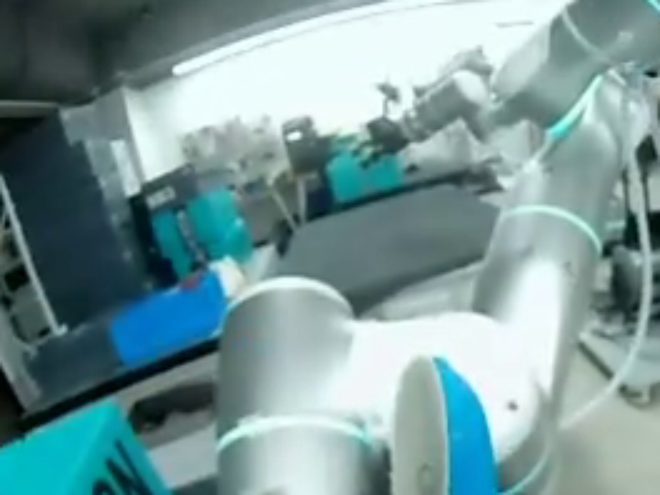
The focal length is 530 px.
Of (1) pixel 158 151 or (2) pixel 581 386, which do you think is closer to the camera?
(2) pixel 581 386

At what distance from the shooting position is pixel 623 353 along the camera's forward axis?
65.64 inches

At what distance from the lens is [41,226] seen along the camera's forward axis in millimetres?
1705

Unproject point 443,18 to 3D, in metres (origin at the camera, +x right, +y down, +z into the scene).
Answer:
(0.840, -2.034, 4.254)

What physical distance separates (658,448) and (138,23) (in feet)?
15.489

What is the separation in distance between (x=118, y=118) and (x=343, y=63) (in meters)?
1.982

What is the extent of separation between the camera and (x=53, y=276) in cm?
173.1

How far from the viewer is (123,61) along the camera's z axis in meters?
4.235

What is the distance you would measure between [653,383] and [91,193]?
2.006 metres

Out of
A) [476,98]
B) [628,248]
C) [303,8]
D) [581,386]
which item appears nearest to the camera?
[476,98]

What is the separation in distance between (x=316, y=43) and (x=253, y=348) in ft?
14.398

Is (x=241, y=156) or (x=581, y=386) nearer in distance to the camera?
(x=581, y=386)

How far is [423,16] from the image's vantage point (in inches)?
166.68

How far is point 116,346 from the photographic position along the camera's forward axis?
56.59 inches

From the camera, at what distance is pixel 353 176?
2.726 meters

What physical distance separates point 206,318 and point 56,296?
2.459 feet

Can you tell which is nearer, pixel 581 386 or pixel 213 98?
pixel 581 386

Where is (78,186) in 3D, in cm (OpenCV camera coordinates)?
(-87.7, -25.8, 169.1)

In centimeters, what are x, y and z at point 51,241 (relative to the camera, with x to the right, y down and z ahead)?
(-100.4, -8.6, 171.6)

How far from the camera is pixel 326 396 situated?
11.93 inches

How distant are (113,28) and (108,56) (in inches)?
9.74

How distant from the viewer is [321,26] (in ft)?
14.001

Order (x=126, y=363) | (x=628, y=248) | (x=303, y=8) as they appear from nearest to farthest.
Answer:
(x=126, y=363) → (x=628, y=248) → (x=303, y=8)
